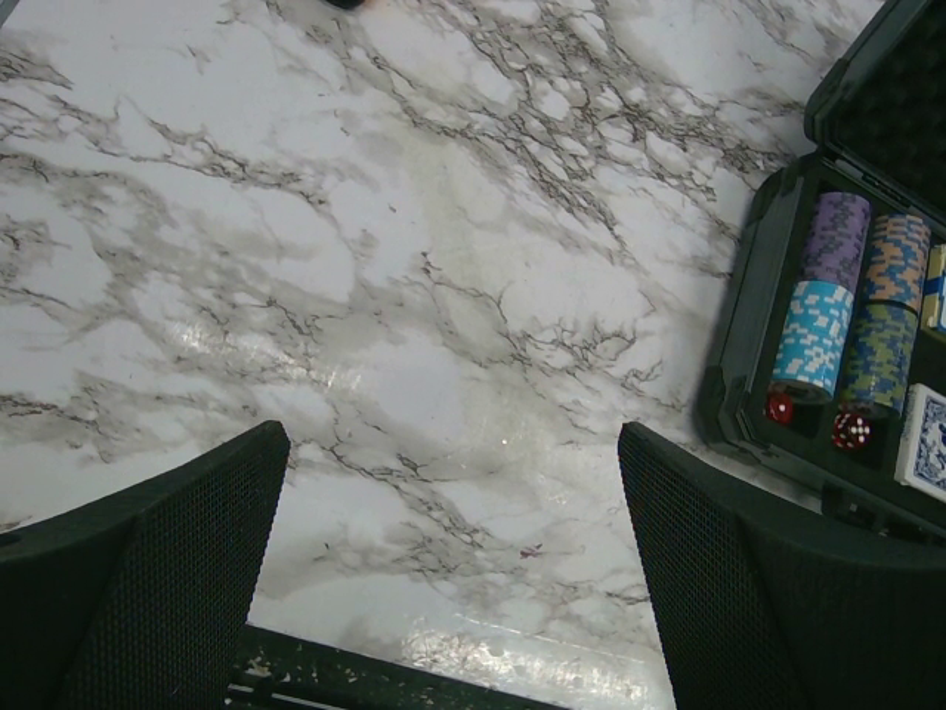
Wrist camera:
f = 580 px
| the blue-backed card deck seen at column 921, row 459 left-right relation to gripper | Right. |
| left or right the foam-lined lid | Right. |
